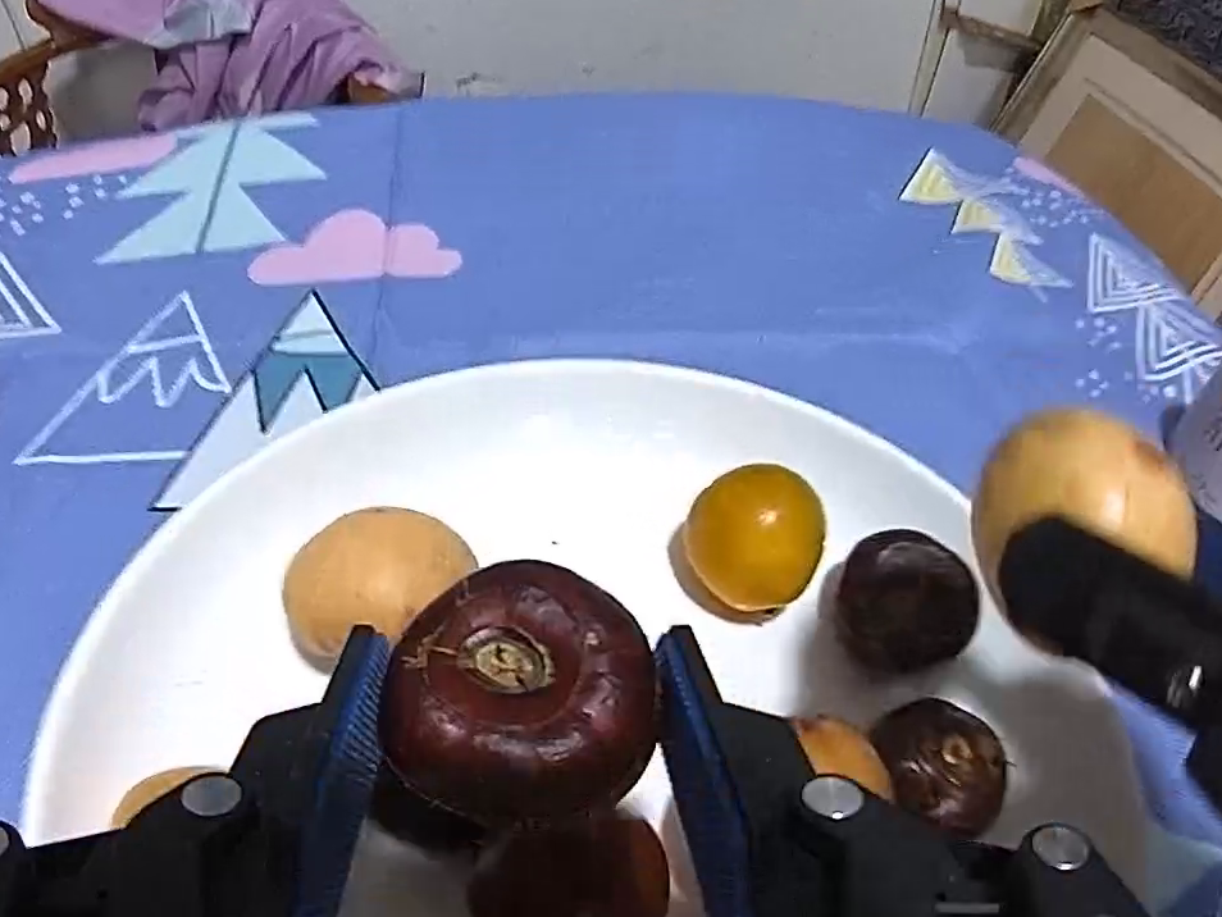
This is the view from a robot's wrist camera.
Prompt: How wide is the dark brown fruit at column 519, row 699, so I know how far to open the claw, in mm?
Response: I'd estimate 38 mm.

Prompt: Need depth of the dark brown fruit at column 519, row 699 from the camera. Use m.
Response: About 0.105 m.

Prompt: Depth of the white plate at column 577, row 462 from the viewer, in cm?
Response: The white plate at column 577, row 462 sits about 22.2 cm away.

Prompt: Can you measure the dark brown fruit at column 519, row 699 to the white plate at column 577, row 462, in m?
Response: 0.123 m

